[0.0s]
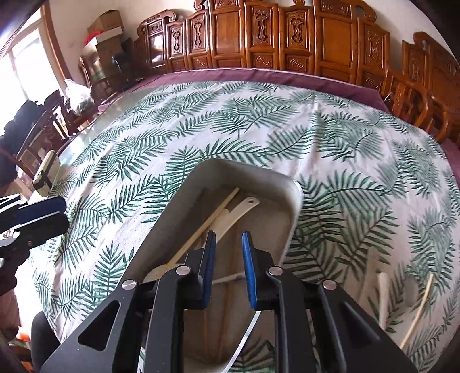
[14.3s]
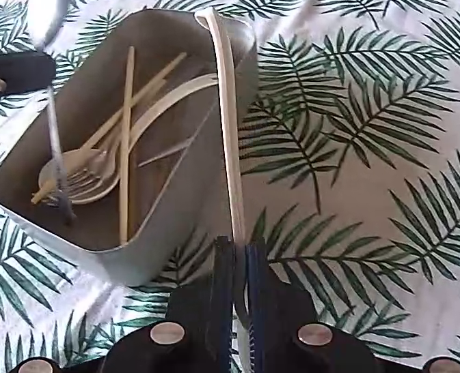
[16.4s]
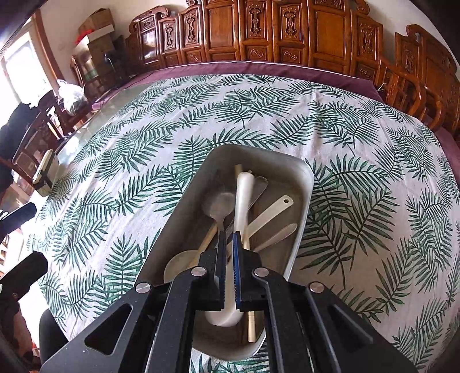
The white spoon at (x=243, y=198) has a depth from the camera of 17.8 centimeters.
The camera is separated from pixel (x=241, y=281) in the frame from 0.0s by 16.6 centimeters.
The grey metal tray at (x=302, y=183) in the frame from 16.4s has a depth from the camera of 19.5 centimeters.
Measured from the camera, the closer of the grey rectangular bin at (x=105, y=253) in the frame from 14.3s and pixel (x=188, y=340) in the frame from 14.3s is pixel (x=188, y=340) in the frame from 14.3s.
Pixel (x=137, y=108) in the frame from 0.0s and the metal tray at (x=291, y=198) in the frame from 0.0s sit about 58.1 centimeters from each other.
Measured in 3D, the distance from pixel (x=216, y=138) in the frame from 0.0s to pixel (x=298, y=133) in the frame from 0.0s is 15.2 centimeters.
